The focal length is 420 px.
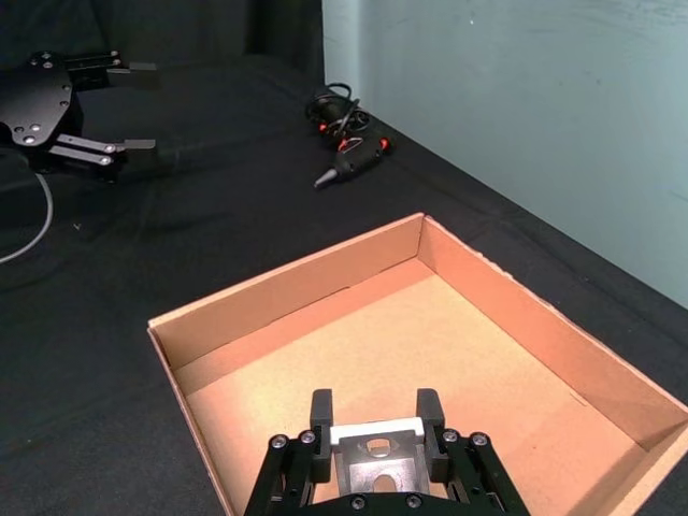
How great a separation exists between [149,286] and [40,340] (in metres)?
0.07

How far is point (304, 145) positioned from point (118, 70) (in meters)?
0.21

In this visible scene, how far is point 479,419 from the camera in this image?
236 millimetres

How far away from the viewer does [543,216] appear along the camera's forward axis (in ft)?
2.30

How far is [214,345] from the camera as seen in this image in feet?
0.86

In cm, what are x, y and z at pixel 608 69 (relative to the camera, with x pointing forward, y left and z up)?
(54.2, -34.4, 24.5)

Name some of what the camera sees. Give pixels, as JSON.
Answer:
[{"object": "angle iron", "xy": [373, 445]}]

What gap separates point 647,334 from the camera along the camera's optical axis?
0.942 ft

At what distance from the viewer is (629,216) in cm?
58.1

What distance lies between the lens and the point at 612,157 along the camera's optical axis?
575 mm

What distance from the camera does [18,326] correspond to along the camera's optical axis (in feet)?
0.90

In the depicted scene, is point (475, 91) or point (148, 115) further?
point (475, 91)

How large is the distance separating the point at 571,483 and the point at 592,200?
52.0cm

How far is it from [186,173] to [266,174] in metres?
0.08

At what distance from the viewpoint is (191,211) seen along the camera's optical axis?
1.238ft

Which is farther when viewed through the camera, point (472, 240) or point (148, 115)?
point (148, 115)

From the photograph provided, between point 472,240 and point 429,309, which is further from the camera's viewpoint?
point 472,240

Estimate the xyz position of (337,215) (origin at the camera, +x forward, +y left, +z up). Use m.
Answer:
(0.381, 0.005, 0.039)
